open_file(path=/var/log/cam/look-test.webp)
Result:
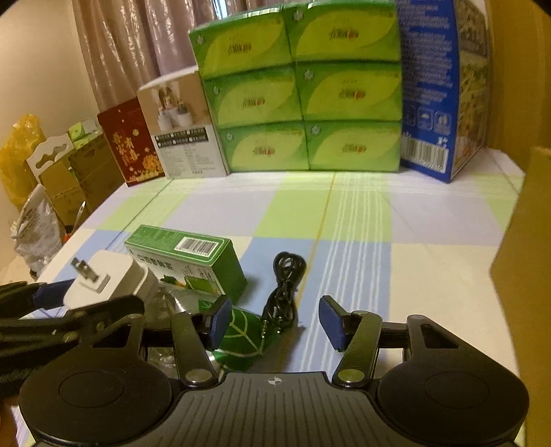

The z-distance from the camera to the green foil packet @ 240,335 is 16.3 centimeters.
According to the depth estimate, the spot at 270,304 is 19.5 centimeters from the camera.
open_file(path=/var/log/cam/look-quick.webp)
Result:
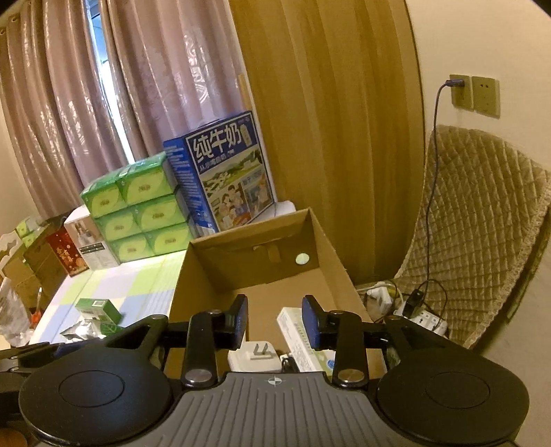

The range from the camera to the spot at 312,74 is 60.1 centimeters.
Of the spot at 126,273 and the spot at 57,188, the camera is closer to the spot at 126,273.
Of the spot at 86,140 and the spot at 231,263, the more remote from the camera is the spot at 86,140.
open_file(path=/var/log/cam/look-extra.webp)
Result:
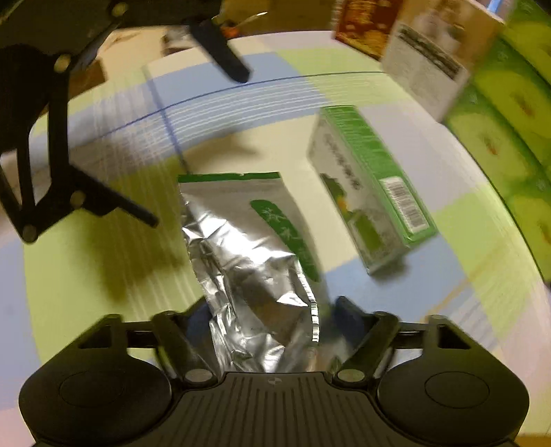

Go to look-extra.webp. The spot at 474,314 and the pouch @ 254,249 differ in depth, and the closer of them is the pouch @ 254,249.
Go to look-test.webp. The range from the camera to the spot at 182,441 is 3.3 centimeters.
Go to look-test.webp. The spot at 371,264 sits 22.7 centimeters from the camera.
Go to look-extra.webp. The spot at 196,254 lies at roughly 11.9 centimeters from the camera.
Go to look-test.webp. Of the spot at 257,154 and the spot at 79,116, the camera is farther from the spot at 79,116.
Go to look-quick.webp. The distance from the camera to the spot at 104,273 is 64.9 centimeters.
